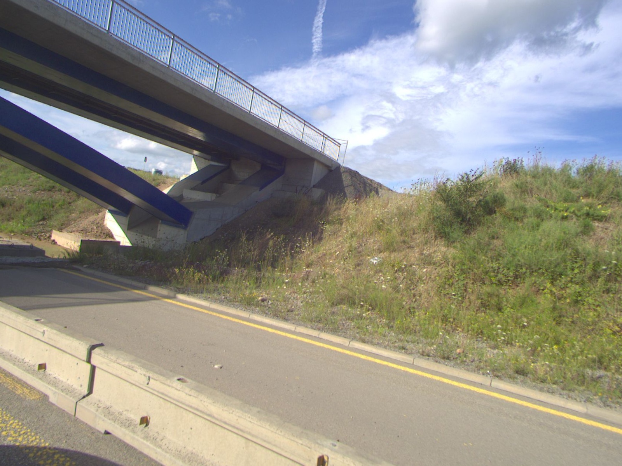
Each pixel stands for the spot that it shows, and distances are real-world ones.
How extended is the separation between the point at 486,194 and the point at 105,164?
14.4 metres

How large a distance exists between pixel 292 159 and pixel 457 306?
19.3m

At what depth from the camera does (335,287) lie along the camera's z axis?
10.4 meters

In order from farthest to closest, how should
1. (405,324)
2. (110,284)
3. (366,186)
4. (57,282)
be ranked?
1. (366,186)
2. (110,284)
3. (57,282)
4. (405,324)

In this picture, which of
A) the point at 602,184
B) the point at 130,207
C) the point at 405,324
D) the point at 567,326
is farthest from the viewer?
the point at 130,207

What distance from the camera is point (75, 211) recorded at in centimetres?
2622

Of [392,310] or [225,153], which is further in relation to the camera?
[225,153]

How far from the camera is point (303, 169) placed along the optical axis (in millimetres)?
25820

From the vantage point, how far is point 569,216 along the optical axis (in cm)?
1075

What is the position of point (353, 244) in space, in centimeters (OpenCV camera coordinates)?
(127, 34, 1154)

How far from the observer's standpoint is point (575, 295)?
7722 millimetres

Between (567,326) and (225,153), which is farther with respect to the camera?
(225,153)

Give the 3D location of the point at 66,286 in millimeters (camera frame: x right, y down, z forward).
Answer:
(-4886, 1035, 7557)

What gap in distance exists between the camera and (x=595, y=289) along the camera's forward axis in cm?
829

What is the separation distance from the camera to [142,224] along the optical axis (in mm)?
22934

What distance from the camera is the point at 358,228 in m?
13.7

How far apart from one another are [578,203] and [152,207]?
1706 cm

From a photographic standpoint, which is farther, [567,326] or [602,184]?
[602,184]

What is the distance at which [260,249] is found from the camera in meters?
13.8

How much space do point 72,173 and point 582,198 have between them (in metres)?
21.7

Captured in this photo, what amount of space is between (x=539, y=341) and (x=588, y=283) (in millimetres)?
3016

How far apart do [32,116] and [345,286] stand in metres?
12.4

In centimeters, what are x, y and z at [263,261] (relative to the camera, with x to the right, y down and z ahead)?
(-167, 98, 1344)
